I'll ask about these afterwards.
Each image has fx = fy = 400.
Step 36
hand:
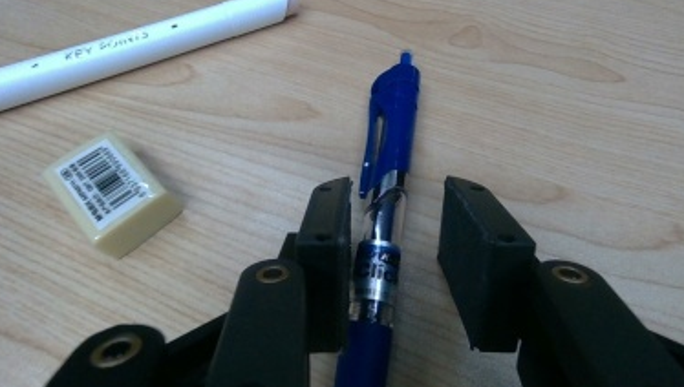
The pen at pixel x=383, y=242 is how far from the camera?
Around 10.0 cm

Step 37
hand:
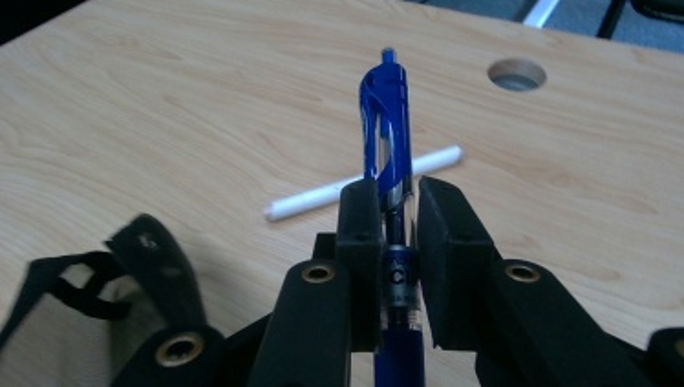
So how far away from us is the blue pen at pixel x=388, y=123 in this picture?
Around 11.5 cm

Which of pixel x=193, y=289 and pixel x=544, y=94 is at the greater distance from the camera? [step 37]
Pixel x=544, y=94

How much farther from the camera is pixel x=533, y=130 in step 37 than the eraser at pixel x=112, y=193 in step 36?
19.1 cm

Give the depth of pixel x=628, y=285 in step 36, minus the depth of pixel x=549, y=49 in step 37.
-26.0 cm

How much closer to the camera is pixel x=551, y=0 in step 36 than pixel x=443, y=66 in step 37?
20.2 cm

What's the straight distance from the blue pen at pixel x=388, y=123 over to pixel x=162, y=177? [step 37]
Around 25.2 cm

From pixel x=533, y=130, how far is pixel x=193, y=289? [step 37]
Around 26.1 cm

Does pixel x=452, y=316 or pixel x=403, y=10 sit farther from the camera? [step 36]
Pixel x=403, y=10

